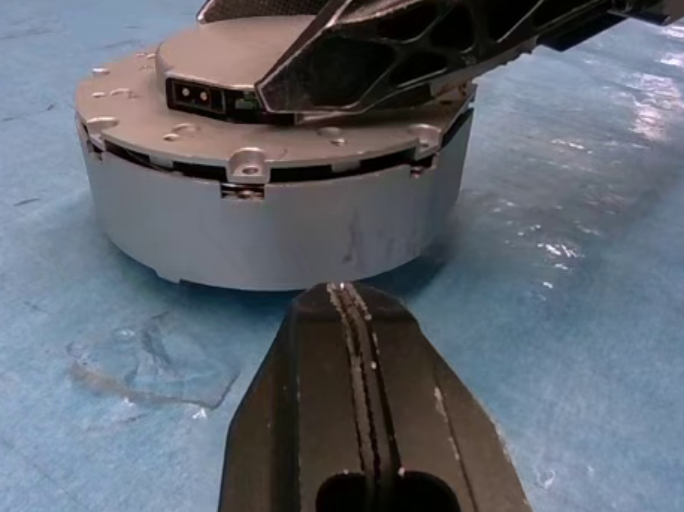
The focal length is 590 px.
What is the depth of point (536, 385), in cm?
12.1
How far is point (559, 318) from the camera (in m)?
0.14
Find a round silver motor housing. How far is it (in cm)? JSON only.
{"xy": [253, 208], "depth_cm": 11.3}
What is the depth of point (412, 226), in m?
0.13
